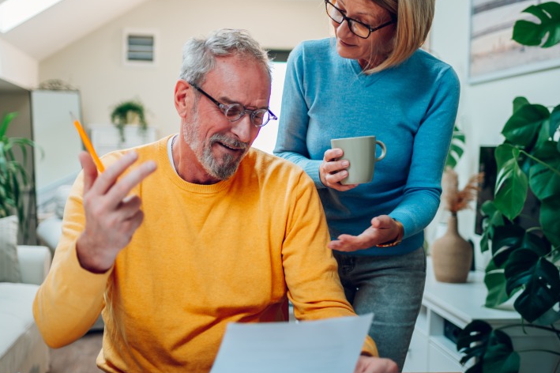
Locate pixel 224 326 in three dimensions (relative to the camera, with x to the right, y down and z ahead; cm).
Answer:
(-10, 26, 117)

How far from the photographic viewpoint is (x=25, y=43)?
530 centimetres

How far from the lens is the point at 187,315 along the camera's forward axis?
1150mm

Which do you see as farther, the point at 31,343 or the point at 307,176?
the point at 31,343

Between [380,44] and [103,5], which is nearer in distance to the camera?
[380,44]

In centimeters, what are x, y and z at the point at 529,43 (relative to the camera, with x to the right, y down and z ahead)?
(83, -48, 215)

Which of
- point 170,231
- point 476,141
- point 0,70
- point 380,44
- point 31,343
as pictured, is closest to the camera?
point 170,231

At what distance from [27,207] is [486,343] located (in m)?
4.66

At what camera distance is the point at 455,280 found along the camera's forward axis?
10.1 ft

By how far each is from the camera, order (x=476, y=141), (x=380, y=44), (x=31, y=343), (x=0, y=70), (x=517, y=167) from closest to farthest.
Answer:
(x=380, y=44)
(x=517, y=167)
(x=31, y=343)
(x=476, y=141)
(x=0, y=70)

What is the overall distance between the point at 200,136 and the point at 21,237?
4380 mm

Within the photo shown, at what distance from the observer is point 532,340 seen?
245cm

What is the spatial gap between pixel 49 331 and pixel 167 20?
5.87 metres

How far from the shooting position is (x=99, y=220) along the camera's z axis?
80 centimetres

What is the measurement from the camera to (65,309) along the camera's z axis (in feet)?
3.07

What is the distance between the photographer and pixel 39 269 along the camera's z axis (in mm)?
3481

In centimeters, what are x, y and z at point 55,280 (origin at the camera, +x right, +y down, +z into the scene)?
(-34, 14, 95)

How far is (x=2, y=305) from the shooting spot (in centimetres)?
289

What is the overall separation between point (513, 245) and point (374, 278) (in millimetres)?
1021

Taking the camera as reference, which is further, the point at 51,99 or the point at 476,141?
the point at 51,99

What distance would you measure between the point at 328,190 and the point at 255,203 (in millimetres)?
345

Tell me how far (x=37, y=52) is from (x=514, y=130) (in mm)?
4941

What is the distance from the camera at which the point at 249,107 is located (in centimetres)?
118
